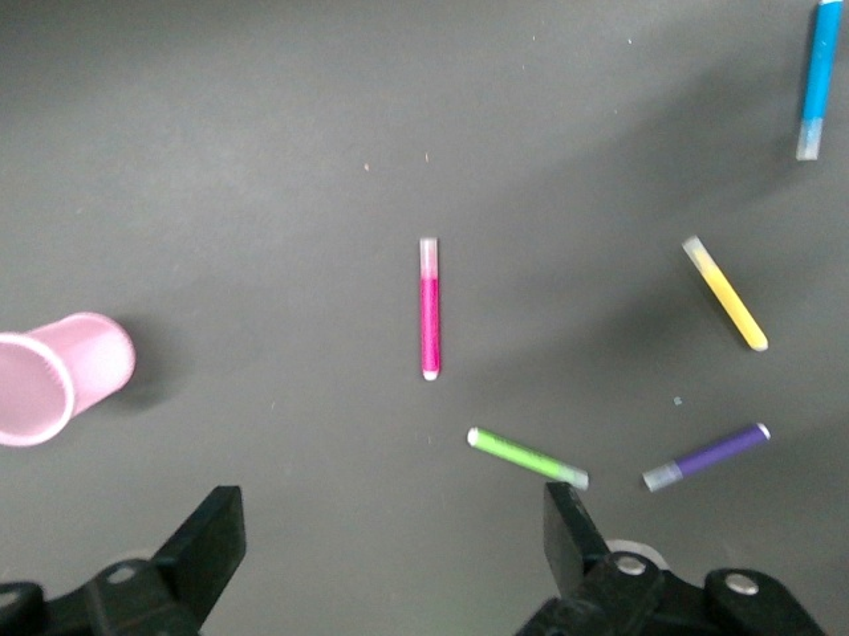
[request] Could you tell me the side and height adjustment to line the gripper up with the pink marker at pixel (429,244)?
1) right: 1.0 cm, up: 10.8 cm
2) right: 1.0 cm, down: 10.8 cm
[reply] 1) right: 1.0 cm, up: 10.8 cm
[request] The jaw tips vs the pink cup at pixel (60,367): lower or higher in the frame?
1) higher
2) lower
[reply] 2) lower
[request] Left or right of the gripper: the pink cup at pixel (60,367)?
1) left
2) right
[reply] 1) left
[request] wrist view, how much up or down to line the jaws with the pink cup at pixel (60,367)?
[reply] Up: 0.8 cm
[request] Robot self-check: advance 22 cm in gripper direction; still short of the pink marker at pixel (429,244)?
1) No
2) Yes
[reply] 2) Yes
